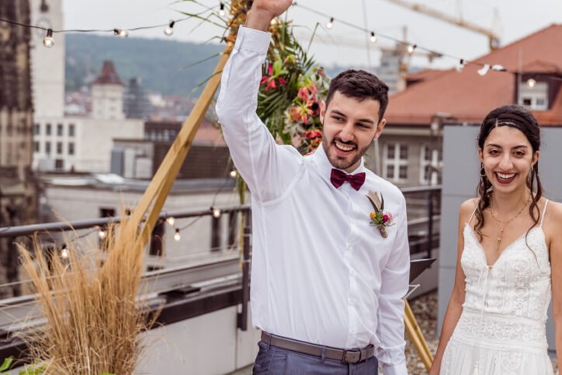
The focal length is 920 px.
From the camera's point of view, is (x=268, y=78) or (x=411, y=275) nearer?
(x=411, y=275)

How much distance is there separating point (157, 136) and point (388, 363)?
184 ft

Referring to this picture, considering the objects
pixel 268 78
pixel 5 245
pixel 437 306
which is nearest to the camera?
pixel 268 78

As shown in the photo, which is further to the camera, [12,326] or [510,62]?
[510,62]

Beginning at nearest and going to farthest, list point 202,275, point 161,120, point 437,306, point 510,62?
point 202,275 → point 437,306 → point 510,62 → point 161,120

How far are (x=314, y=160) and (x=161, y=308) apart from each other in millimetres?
2661

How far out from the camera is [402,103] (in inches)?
1331

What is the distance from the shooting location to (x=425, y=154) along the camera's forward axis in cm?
3345

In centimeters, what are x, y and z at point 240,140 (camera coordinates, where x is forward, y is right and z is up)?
(217, -10, 11)

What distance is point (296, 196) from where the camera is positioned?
2306 mm

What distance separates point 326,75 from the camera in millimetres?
4557

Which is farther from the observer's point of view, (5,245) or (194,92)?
(5,245)

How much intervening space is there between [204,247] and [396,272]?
33.6m

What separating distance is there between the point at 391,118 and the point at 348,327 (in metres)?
31.5

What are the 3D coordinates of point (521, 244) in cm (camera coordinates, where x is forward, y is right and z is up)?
(262, 69, -16)

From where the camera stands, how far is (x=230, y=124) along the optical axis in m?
2.14

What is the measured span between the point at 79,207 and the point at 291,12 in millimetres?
39135

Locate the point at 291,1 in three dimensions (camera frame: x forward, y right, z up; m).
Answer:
(2.13, 0.02, 0.43)

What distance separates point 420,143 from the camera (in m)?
33.6

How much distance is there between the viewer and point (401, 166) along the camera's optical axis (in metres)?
35.4

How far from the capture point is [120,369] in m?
3.97

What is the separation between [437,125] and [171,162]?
58.6ft

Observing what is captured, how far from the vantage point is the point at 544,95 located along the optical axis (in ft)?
97.2
